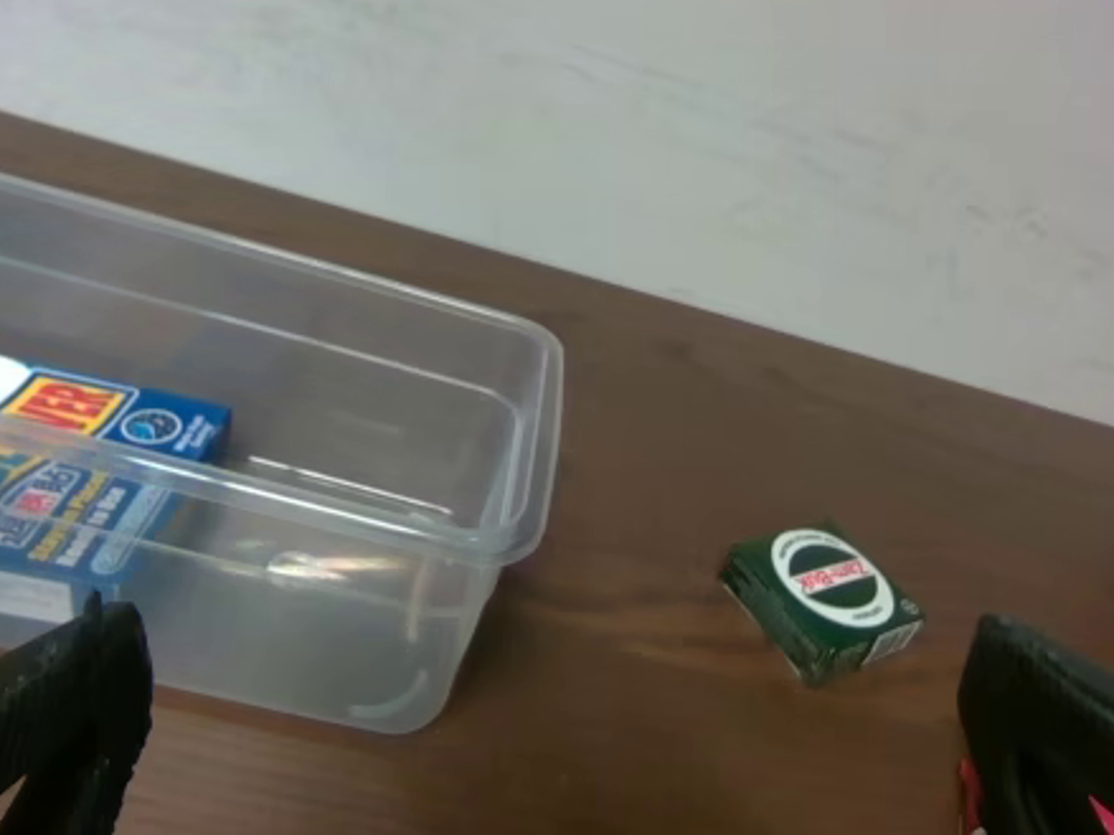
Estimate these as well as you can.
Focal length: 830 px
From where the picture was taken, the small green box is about thirteen inches away.
